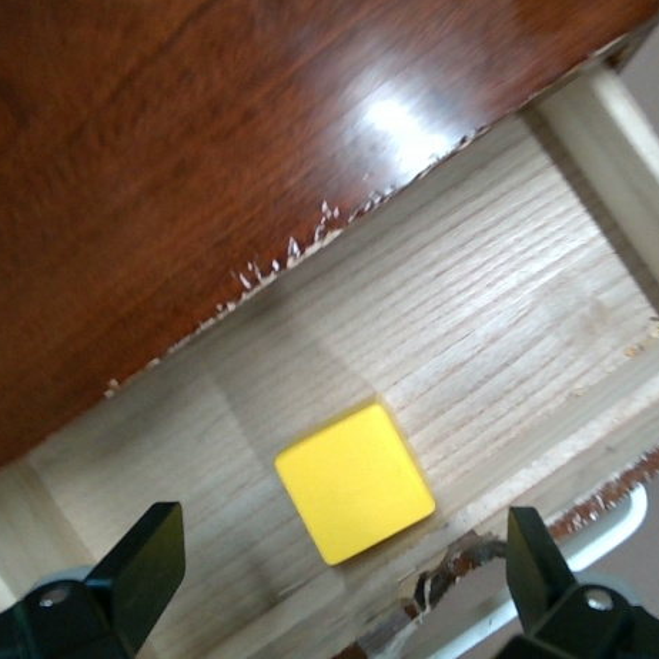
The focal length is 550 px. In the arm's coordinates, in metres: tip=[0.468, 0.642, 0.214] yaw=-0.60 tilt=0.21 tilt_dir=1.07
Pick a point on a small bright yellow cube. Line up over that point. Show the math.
Small bright yellow cube: at (353, 481)
Going straight down, the gripper lands at: (361, 482)
Offset right in the image: about -0.004 m
Offset up in the image: about 0.000 m
Image right, in the arm's axes = (cos(yaw), sin(yaw)) = (cos(-0.60), sin(-0.60)) = (0.825, -0.565)
Image up, in the arm's axes = (-sin(yaw), cos(yaw)) = (0.565, 0.825)
Move = offset right * image right + offset up * image up = -0.004 * (0.825, -0.565) + 0.000 * (0.565, 0.825) = (-0.003, 0.002) m
Target = tip + move = (0.468, 0.642) + (-0.003, 0.002) = (0.465, 0.644) m
Length of the move = sqrt((-0.003)^2 + 0.002^2) = 0.004 m
Lined up before the move (within 0.02 m)? 0.004 < 0.02, so yes
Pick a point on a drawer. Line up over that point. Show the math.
Drawer: at (552, 315)
Going straight down, the gripper lands at: (361, 482)
Offset right in the image: about 0.092 m
Offset up in the image: about 0.069 m
Image right, in the arm's axes = (cos(yaw), sin(yaw)) = (cos(-0.60), sin(-0.60)) = (0.825, -0.565)
Image up, in the arm's axes = (-sin(yaw), cos(yaw)) = (0.565, 0.825)
Move = offset right * image right + offset up * image up = 0.092 * (0.825, -0.565) + 0.069 * (0.565, 0.825) = (0.115, 0.005) m
Target = tip + move = (0.468, 0.642) + (0.115, 0.005) = (0.583, 0.647) m
Length of the move = sqrt(0.115^2 + 0.005^2) = 0.115 m
Lined up before the move (within 0.02 m)? 0.115 >= 0.02, so no
